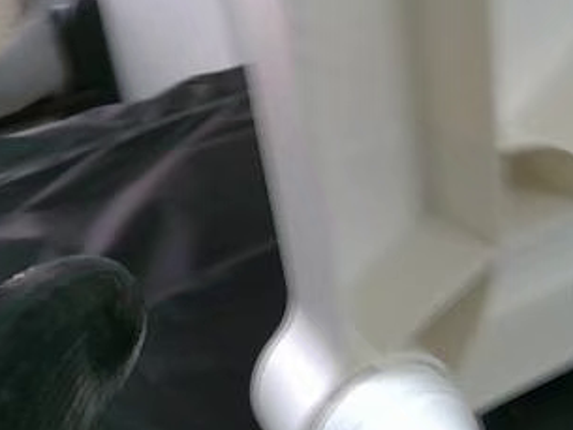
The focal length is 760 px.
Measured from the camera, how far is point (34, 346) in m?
0.075

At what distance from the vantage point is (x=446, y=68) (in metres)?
0.201

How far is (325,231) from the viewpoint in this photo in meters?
0.206

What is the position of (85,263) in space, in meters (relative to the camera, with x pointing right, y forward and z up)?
(-0.025, 0.095, -0.006)

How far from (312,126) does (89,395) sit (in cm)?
12.2

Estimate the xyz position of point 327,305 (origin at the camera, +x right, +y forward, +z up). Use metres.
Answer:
(0.011, 0.216, -0.025)

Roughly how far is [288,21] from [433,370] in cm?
11.6

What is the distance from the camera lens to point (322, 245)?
0.208 meters

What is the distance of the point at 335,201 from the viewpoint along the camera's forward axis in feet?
0.672

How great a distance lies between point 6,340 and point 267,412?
174 mm

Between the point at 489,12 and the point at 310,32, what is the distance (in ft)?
0.158

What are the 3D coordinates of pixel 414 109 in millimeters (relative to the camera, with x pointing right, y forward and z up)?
(34, 203, 28)

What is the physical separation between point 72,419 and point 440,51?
0.488 ft

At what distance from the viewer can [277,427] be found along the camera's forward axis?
234mm

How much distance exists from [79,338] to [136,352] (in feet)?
0.069

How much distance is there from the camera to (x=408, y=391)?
0.722 ft

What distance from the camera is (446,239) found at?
0.220 meters

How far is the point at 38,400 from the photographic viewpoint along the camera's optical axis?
73mm
